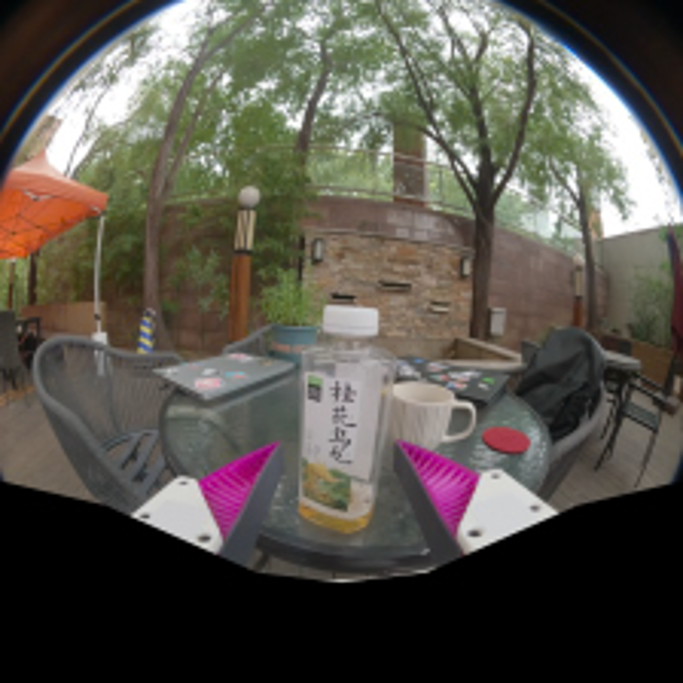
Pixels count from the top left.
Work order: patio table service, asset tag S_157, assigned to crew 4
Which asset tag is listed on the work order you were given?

Asset tag S_157

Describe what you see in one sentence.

An outdoor seating area with chairs around a glass table, trees and a wall behind, and two magenta-lined gripper fingers in the foreground.

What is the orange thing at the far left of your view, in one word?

Canopy

Between the stone wall at (x=397, y=269) and point (x=245, y=184), what's closest to the camera?

Point (x=245, y=184) is nearer.

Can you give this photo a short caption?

A gripper reaches toward a drink on a glass patio table beneath leafy trees.

What's the distance from my viewpoint to the white mug at (x=425, y=416)?

I'd estimate 0.3m.

